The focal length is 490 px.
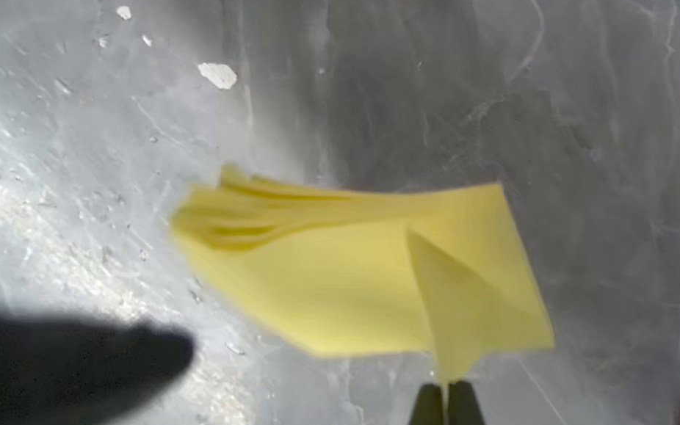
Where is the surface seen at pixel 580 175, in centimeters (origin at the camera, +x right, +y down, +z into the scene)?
(12.3, -1.7, 23.4)

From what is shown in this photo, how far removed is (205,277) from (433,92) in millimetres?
118

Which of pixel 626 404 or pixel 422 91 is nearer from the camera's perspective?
pixel 422 91

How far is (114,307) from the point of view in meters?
0.21

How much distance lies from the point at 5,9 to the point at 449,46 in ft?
0.54

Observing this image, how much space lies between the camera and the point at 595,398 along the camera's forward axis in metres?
0.26

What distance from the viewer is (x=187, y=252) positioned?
207 mm

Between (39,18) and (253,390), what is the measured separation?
15.4 centimetres

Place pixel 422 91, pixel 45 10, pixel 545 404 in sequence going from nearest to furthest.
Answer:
1. pixel 45 10
2. pixel 422 91
3. pixel 545 404

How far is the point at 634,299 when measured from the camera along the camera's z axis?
0.837 ft

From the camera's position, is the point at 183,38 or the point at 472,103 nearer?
the point at 183,38

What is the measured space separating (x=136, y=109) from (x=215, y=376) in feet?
0.34

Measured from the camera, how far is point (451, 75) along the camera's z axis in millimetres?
212

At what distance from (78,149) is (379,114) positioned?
11.2 cm

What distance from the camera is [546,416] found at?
259mm

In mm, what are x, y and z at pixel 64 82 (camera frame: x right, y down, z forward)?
(-95, -45, 190)

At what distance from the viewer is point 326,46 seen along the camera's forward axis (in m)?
0.20

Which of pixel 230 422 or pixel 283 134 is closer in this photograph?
pixel 283 134

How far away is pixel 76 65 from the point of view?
0.620ft

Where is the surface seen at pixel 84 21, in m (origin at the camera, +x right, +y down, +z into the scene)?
(-0.089, -0.065, 0.186)

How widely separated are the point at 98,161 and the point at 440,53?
140mm

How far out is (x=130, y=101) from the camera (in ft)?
0.64

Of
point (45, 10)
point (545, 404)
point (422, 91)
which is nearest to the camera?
point (45, 10)
